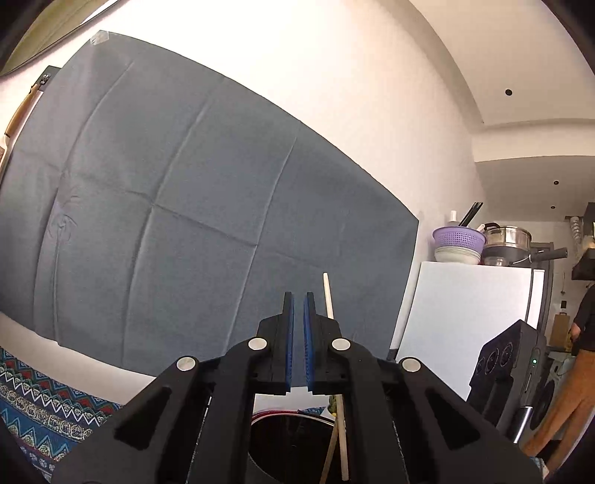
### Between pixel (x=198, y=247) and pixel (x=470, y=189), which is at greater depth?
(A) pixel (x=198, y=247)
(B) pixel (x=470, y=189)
B

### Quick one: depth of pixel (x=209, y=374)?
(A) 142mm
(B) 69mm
B

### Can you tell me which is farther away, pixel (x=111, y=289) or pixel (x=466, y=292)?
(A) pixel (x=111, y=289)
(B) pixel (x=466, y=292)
B

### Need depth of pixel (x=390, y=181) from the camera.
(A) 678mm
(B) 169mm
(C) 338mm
A

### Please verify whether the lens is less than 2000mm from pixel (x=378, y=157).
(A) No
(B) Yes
B

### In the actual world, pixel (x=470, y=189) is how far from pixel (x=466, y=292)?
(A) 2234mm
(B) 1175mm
B

